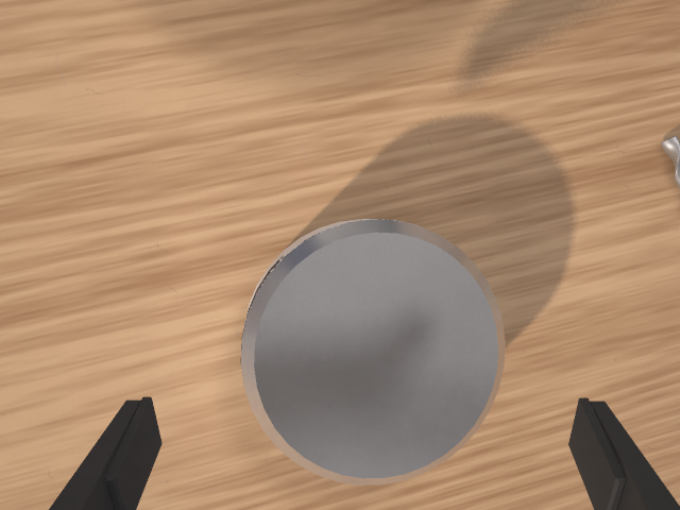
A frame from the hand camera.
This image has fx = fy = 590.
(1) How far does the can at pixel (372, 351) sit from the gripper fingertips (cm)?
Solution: 5.6 centimetres
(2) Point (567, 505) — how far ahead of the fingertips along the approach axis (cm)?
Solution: 6.4 centimetres
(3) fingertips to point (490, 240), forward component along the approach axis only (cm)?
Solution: 10.4 centimetres
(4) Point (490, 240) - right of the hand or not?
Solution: Yes
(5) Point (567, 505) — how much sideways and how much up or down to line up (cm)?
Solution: Right: 8.1 centimetres, down: 10.7 centimetres
